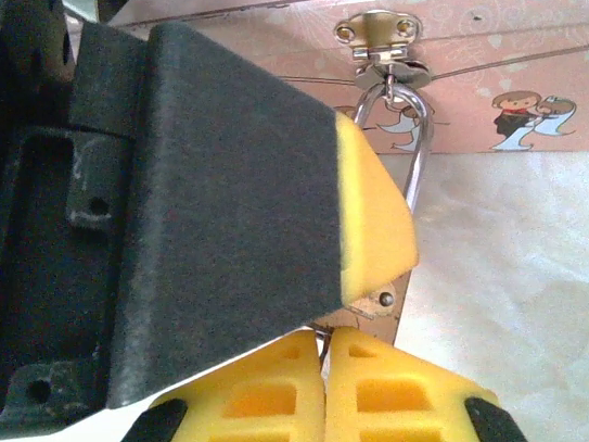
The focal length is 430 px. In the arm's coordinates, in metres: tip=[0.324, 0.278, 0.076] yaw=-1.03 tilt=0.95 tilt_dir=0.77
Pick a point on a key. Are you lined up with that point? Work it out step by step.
Key: pixel (319, 331)
Spot straight below the gripper: (321, 353)
Offset right in the image ≈ 0.002 m
Offset up in the image ≈ 0.003 m
Image right, in the arm's axes = (cos(yaw), sin(yaw)) = (cos(-1.03), sin(-1.03)) = (0.515, -0.857)
Image up, in the arm's axes = (-sin(yaw), cos(yaw)) = (0.857, 0.515)
Move = offset right × image right + offset up × image up = 0.002 × (0.515, -0.857) + 0.003 × (0.857, 0.515) = (0.004, 0.000) m
New position = tip + move = (0.324, 0.278) + (0.004, 0.000) = (0.328, 0.278) m
Length of the move = √(0.004² + 0.000²) = 0.004 m
Lined up (within 0.02 m)? 0.004 < 0.02, so yes
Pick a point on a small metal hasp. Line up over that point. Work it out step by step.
Small metal hasp: pixel (378, 33)
Spot straight below the gripper: (321, 353)
Offset right in the image ≈ 0.021 m
Offset up in the image ≈ 0.075 m
Image right, in the arm's axes = (cos(yaw), sin(yaw)) = (cos(-1.03), sin(-1.03)) = (0.515, -0.857)
Image up, in the arm's axes = (-sin(yaw), cos(yaw)) = (0.857, 0.515)
Move = offset right × image right + offset up × image up = 0.021 × (0.515, -0.857) + 0.075 × (0.857, 0.515) = (0.075, 0.021) m
New position = tip + move = (0.324, 0.278) + (0.075, 0.021) = (0.399, 0.299) m
Length of the move = √(0.075² + 0.021²) = 0.078 m
Lined up already (within 0.02 m)? 0.078 ≥ 0.02, so no
